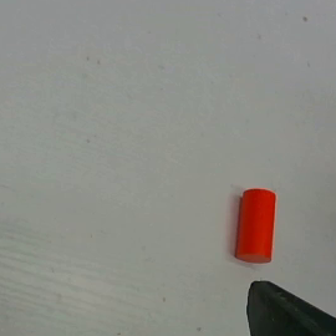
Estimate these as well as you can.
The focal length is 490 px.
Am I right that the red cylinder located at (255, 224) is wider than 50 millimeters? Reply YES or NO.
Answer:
NO
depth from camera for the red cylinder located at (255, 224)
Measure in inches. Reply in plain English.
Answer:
The distance between the lens and the red cylinder located at (255, 224) is 13.5 inches.
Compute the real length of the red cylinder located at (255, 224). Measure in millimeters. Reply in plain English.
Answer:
Lengthwise, the red cylinder located at (255, 224) comes in at around 54 millimeters.
